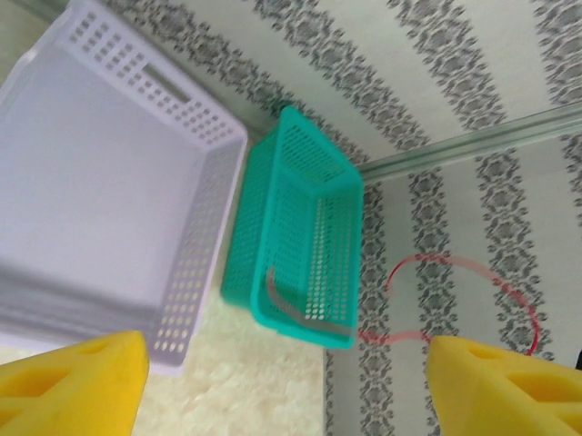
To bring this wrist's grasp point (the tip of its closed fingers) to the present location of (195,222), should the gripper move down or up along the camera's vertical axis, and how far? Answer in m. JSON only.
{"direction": "up", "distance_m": 0.033}

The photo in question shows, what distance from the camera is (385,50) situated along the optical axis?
1.637 feet

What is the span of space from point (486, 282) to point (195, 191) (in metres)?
0.52

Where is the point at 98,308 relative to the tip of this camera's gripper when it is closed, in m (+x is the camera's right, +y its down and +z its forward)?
(-0.210, 0.064, 0.305)

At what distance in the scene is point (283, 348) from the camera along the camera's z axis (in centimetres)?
62.5

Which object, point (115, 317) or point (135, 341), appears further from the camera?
point (115, 317)

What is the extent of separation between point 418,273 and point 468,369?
680mm

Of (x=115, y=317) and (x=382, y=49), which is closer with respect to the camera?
(x=115, y=317)

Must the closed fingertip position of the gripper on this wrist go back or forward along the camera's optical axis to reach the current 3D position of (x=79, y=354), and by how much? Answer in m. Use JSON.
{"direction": "back", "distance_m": 0.017}

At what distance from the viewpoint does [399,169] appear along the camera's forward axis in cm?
77.7

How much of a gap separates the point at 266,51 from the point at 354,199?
334 mm

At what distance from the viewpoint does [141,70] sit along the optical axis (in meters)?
0.44

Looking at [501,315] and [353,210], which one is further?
[353,210]

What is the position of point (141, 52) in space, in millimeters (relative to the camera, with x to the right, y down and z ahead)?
(-167, -197, 413)

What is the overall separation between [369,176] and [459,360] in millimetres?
770

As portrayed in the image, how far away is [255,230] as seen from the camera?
51.0 centimetres

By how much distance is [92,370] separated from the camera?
0.07 m

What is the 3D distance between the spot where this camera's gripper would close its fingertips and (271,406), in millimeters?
555

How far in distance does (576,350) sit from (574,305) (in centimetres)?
6.5

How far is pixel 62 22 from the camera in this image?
340 mm

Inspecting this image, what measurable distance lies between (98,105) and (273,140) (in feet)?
0.79

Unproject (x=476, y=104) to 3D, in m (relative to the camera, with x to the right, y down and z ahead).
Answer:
(0.327, -0.198, 0.604)

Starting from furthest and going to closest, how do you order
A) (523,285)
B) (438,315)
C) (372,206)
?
(372,206)
(438,315)
(523,285)

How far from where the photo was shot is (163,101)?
0.48m

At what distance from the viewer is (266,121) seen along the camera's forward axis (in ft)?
2.20

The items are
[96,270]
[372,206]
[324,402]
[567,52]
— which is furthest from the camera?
[372,206]

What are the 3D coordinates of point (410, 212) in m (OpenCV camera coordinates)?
(0.265, -0.019, 0.755)
